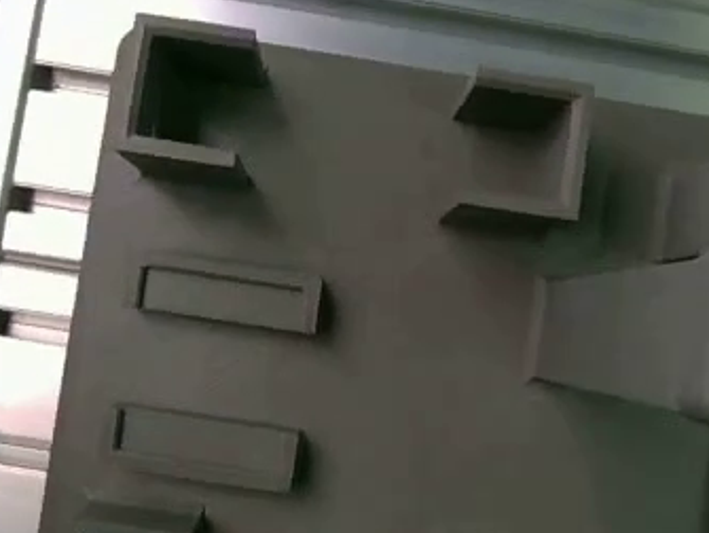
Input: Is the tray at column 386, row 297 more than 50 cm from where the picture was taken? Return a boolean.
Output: false
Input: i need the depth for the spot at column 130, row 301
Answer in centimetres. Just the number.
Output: 24.6
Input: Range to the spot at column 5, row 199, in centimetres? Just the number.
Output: 26.5
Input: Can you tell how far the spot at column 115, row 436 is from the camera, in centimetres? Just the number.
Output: 24.4
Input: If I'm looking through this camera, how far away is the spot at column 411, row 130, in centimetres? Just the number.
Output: 26.4
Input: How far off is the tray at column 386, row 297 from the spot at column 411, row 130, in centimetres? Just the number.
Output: 5.3
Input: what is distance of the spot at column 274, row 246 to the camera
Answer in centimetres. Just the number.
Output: 26.1
